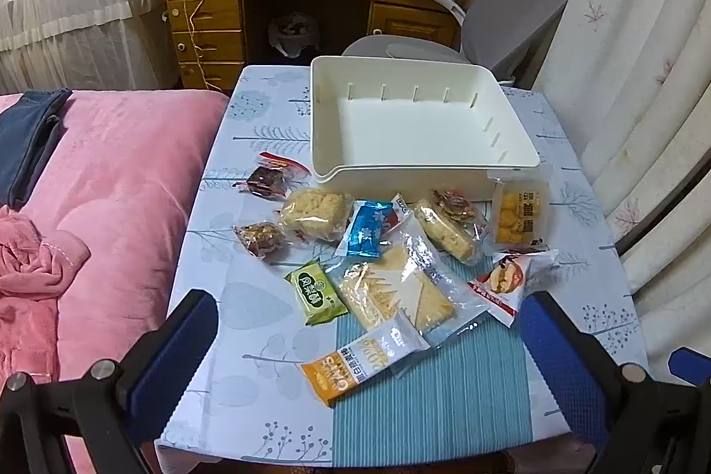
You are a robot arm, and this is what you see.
**Which side edge of the frame is the red-white bag seen at 508,278 farthest from: left or right?
1) left 2) right**
1

**If I poke the biscuit bag seen at 520,214 on its left side, will it slide toward the centre of the photo?
1) yes 2) no**
2

**Is the claim 'the biscuit bag seen at 520,214 is not on the right side of the photo' correct?
1) yes 2) no**
2

